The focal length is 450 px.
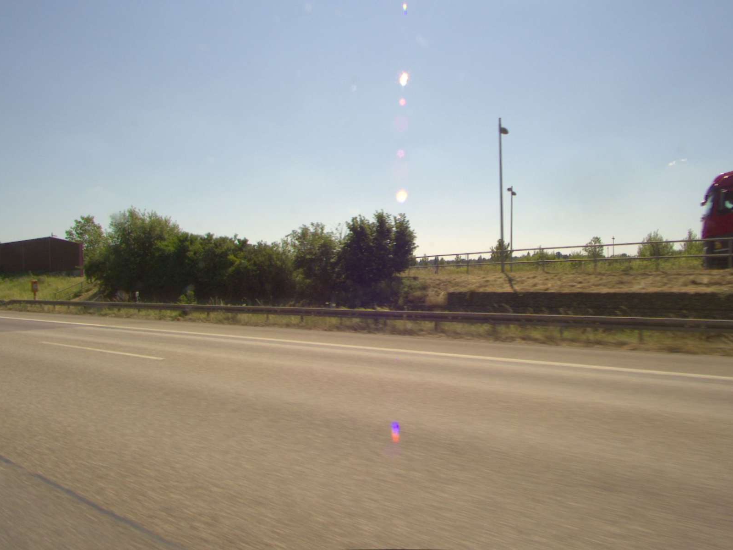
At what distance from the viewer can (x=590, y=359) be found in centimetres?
956

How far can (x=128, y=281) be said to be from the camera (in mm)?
31879

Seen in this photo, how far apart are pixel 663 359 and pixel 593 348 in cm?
190

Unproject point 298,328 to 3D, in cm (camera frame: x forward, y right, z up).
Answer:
(1711, -253, -196)

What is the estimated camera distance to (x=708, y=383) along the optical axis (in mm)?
7029

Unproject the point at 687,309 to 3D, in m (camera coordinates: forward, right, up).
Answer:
(12.93, 9.65, -0.99)

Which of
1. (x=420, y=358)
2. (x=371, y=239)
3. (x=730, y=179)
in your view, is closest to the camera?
(x=420, y=358)

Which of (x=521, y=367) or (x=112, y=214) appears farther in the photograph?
(x=112, y=214)

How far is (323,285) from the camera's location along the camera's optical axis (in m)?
23.0

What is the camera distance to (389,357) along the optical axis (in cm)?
987

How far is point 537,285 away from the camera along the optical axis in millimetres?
16172

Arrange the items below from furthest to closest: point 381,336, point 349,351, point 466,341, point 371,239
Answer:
point 371,239
point 381,336
point 466,341
point 349,351

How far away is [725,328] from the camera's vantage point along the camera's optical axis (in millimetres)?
10017

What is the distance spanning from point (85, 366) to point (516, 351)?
30.2 ft

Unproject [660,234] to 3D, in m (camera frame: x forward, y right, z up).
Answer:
(42.42, 28.79, 3.84)

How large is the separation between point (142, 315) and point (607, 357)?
2190 centimetres

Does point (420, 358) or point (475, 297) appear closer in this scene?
point (420, 358)

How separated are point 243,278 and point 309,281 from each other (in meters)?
4.02

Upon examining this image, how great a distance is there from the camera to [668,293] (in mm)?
13224

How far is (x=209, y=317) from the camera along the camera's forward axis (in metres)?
21.1

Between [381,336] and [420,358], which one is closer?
[420,358]

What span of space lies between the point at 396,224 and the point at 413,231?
89cm

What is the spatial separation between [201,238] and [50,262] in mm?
31577
